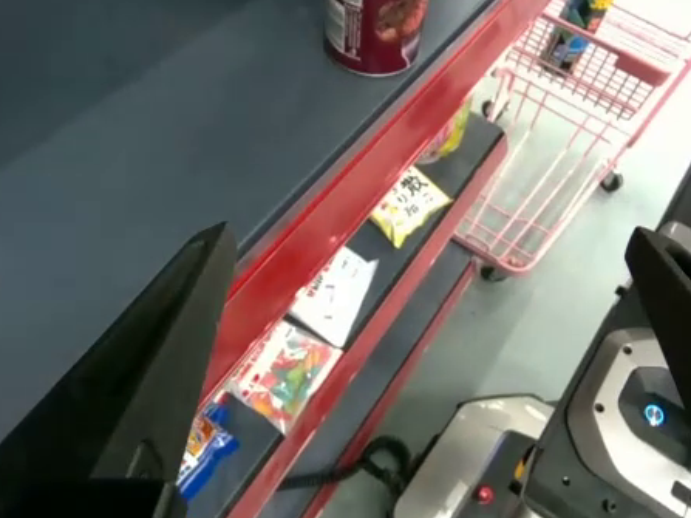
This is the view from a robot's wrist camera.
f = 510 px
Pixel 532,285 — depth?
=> Roughly 51.9 in
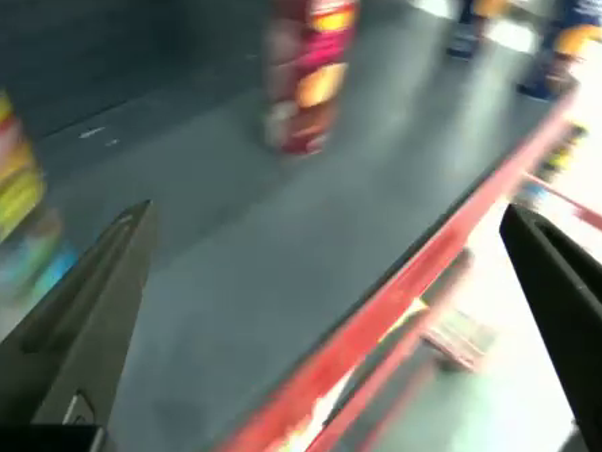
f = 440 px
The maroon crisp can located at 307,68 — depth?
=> Roughly 15.2 in
